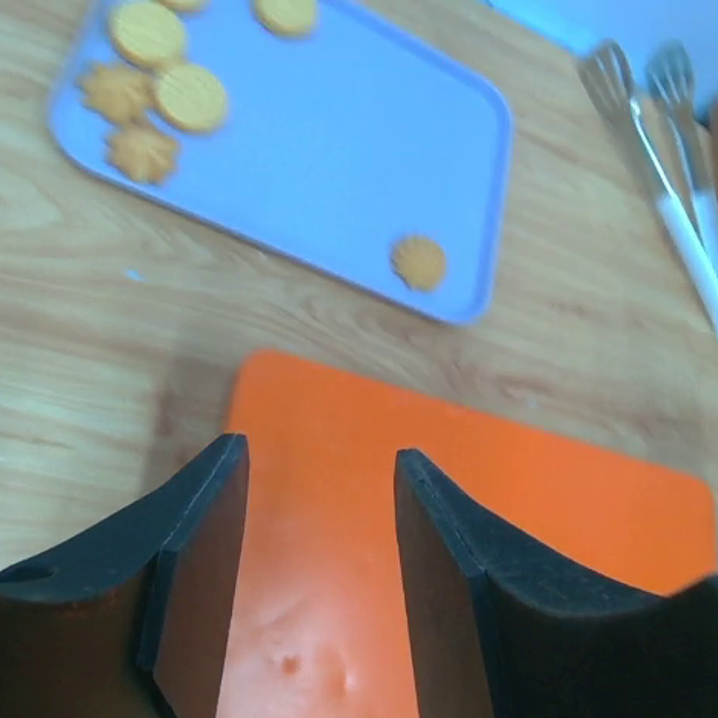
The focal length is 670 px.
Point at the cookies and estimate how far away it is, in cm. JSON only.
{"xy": [168, 93], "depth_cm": 41.0}
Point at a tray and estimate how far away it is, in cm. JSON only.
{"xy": [337, 139], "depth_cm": 46.6}
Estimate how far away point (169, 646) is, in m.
0.077
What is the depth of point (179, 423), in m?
0.373
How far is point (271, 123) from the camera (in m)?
0.446
